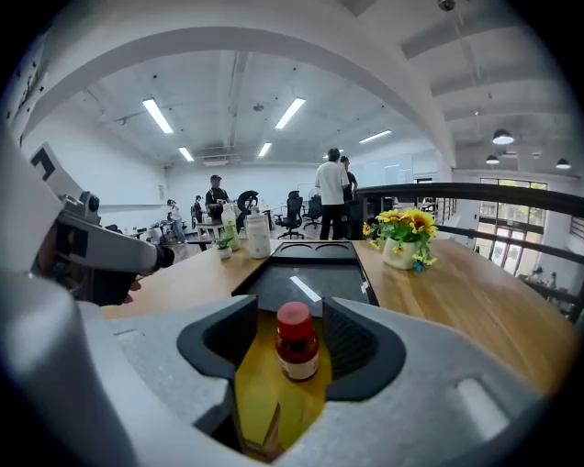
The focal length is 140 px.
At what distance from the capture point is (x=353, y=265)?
0.870 feet

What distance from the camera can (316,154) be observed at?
5.93 meters

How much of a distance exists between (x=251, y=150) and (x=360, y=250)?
6022mm

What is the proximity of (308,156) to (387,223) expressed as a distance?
6.60m

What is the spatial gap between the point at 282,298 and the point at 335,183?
2.06 meters

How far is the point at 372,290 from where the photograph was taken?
0.17 meters

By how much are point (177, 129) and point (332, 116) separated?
14.949 ft

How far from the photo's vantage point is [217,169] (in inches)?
199.97

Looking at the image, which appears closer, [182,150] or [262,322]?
[262,322]

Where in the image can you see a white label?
[299,369]

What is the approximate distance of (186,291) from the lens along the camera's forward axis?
317 millimetres

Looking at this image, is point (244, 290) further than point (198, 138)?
No

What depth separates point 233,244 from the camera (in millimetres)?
616

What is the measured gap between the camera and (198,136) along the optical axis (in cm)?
338.7

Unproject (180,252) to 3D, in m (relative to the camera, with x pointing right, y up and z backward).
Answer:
(-3.027, -0.533, -3.167)

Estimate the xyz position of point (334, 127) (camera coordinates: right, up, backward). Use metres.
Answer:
(1.474, 3.668, -3.971)

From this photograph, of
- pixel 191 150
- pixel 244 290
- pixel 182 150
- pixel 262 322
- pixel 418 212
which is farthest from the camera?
pixel 191 150

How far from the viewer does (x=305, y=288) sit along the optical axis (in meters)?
0.22
